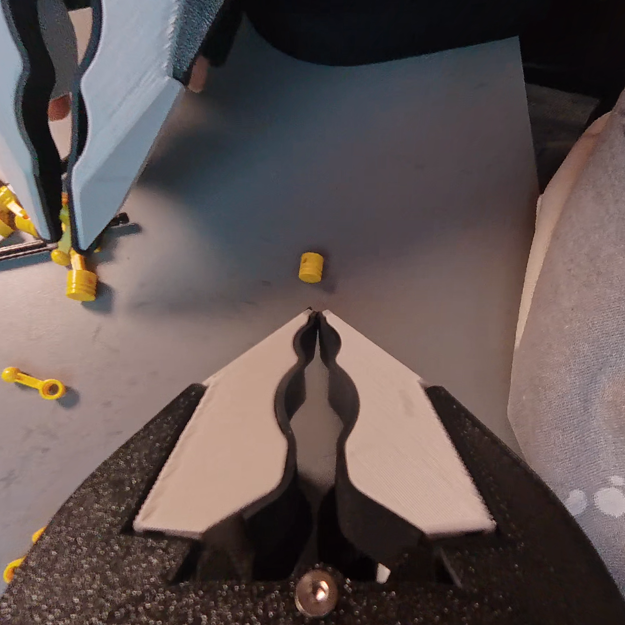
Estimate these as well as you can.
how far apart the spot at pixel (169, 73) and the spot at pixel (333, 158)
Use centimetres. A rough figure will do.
Estimated: 9 centimetres.
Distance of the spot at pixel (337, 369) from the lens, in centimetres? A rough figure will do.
Maybe 10 centimetres.
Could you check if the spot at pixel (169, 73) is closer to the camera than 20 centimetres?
Yes.
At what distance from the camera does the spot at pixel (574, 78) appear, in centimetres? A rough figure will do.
The spot at pixel (574, 78) sits about 28 centimetres away.
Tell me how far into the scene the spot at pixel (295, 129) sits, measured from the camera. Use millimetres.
Close to 192 millimetres.
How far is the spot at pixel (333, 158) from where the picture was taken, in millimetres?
Somewhere near 189 millimetres.
